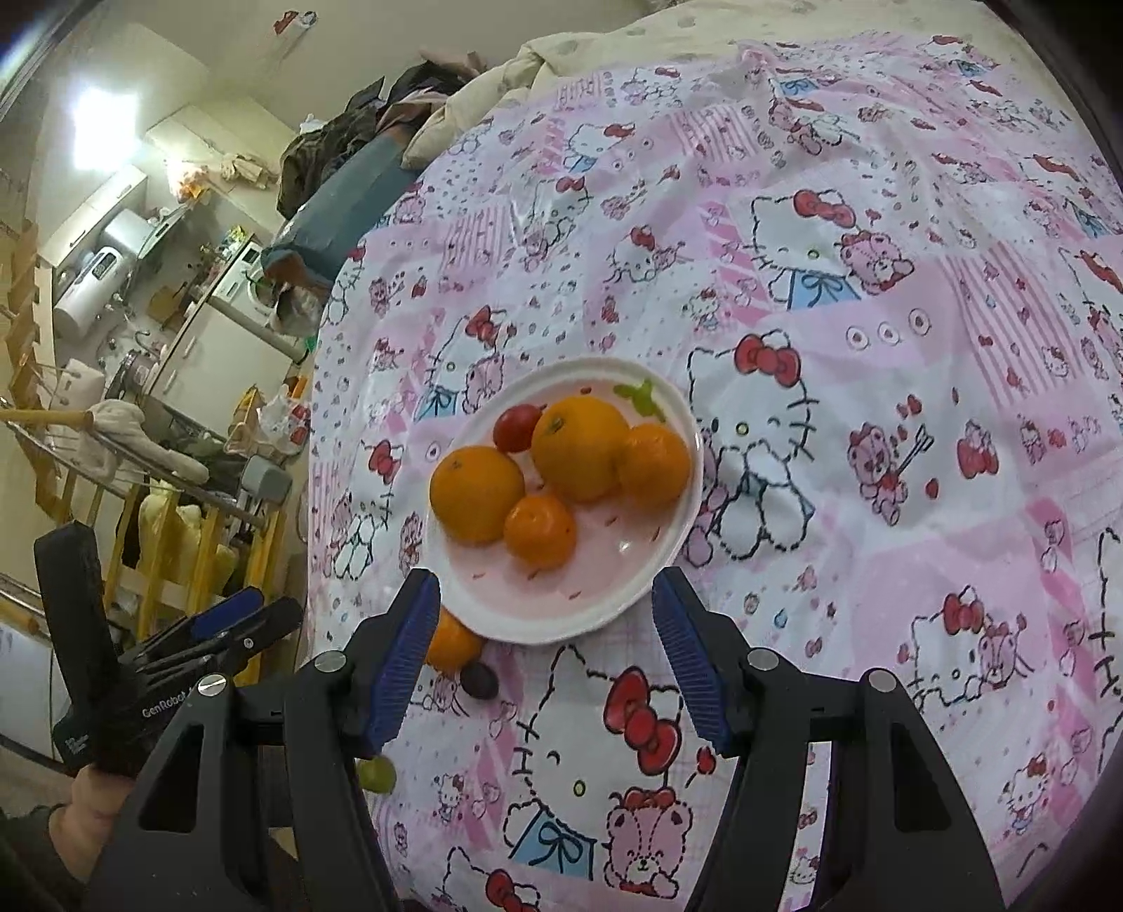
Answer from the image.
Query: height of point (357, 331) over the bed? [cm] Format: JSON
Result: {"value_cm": 3.5}
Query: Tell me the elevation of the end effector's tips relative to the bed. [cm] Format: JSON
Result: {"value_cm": 10.4}
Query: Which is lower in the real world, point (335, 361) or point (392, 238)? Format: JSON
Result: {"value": "point (335, 361)"}
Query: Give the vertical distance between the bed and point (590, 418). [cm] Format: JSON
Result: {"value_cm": 3.0}
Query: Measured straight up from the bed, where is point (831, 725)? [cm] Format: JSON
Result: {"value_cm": 12.3}
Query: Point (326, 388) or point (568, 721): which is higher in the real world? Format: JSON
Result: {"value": "point (326, 388)"}
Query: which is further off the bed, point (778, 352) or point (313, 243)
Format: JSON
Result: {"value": "point (313, 243)"}
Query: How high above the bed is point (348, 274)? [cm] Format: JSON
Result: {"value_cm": 8.2}
